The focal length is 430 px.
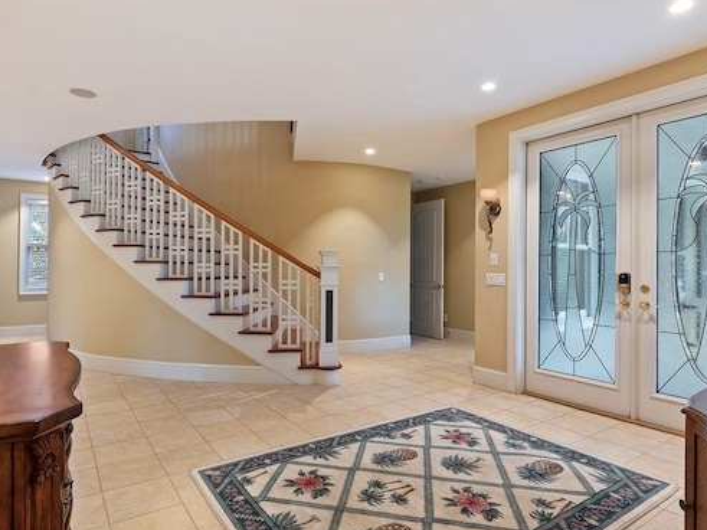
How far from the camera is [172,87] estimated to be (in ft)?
10.8

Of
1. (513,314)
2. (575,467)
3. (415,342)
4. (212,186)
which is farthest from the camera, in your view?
(415,342)

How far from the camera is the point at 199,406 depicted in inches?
142

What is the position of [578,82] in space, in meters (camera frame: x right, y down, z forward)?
(1.77, -1.45, 3.50)

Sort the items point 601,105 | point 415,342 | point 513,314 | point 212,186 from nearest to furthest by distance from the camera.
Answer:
point 601,105
point 513,314
point 212,186
point 415,342

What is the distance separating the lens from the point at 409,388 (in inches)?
171

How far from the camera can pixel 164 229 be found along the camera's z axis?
191 inches

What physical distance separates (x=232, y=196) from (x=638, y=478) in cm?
498

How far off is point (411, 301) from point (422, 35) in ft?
18.6

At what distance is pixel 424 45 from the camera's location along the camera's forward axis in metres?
2.78

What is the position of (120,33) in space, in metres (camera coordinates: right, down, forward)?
(-1.45, -1.43, 2.51)

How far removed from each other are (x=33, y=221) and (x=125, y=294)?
3.96m

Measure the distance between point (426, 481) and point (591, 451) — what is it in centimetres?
122

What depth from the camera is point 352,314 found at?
20.0ft

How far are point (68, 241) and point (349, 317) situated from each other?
12.3 feet

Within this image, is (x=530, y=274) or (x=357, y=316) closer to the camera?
(x=530, y=274)

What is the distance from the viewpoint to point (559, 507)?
2.23 m

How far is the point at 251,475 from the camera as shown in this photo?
2418 millimetres

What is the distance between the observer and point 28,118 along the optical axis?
3.91 metres

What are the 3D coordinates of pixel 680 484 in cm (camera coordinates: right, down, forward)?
(177, 119, 251)

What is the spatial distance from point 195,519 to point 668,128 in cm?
398

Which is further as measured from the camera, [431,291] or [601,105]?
[431,291]
